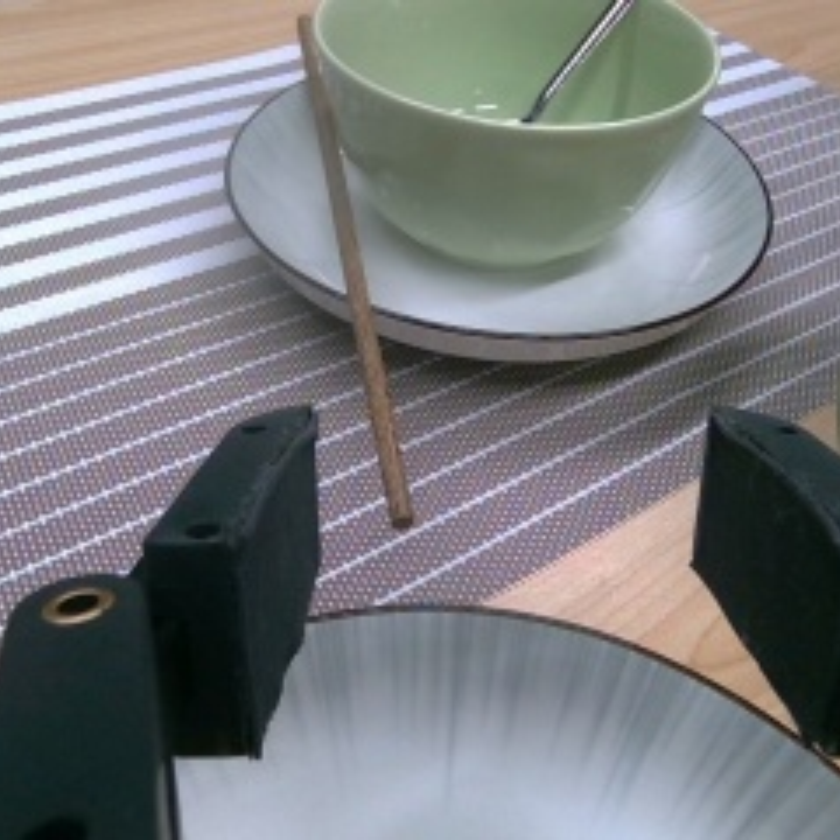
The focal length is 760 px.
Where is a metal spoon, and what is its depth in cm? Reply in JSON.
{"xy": [582, 47], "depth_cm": 25.6}
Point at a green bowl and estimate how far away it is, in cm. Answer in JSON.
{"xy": [505, 190], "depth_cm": 20.5}
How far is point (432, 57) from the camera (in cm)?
27.0
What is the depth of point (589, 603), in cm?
18.4
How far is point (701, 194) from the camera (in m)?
0.276
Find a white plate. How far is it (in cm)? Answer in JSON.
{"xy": [582, 306], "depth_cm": 24.7}
